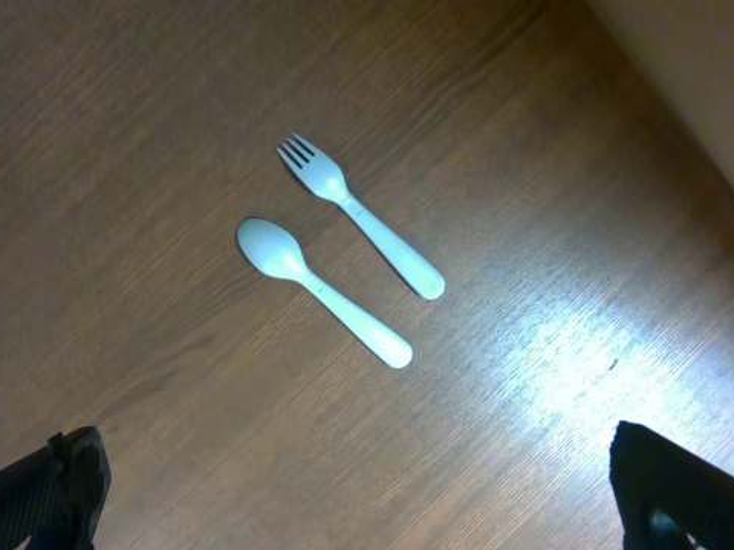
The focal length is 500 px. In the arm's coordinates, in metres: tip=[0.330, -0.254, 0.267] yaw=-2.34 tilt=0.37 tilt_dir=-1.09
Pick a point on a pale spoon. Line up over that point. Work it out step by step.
Pale spoon: at (321, 291)
Going straight down, the gripper lands at: (301, 292)
Offset right in the image: about 0.015 m
Offset up in the image: about 0.002 m
Image right, in the arm's axes = (cos(yaw), sin(yaw)) = (cos(-2.34), sin(-2.34)) = (-0.696, -0.718)
Image up, in the arm's axes = (-sin(yaw), cos(yaw)) = (0.718, -0.696)
Move = offset right * image right + offset up * image up = 0.015 * (-0.696, -0.718) + 0.002 * (0.718, -0.696) = (-0.009, -0.012) m
New position = tip + move = (0.330, -0.254) + (-0.009, -0.012) = (0.321, -0.266) m
Length of the move = sqrt((-0.009)^2 + (-0.012)^2) = 0.015 m
Lined up to begin with (within 0.02 m)? 0.015 < 0.02, so yes
